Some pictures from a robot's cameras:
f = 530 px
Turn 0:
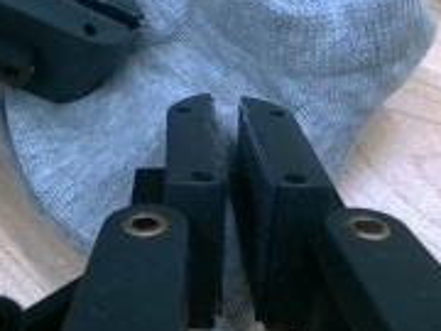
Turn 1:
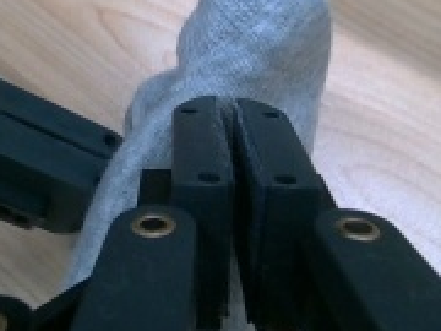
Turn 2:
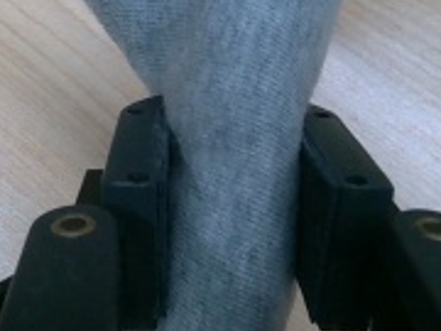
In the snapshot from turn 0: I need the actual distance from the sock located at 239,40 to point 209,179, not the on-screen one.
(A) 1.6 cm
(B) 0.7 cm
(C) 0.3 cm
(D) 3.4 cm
D
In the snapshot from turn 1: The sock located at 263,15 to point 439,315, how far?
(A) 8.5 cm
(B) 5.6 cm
B
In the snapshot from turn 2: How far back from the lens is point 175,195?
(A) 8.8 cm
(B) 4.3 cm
A
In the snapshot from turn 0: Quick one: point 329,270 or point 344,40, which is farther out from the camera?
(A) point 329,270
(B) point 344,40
B
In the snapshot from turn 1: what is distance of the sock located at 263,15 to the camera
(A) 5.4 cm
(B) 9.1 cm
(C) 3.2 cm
B
